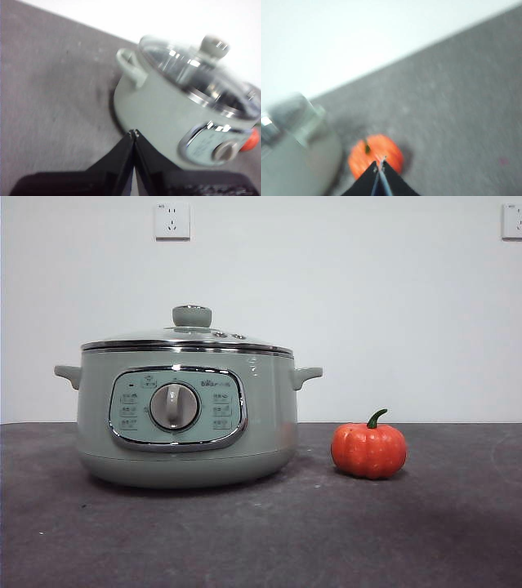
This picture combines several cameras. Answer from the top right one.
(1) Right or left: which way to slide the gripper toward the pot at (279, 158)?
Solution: Left.
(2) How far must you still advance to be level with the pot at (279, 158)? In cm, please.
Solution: 17.1 centimeters.
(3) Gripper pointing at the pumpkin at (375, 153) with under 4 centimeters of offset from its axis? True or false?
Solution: False.
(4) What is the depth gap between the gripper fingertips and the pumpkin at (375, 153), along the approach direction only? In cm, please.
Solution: 17.9 centimeters.
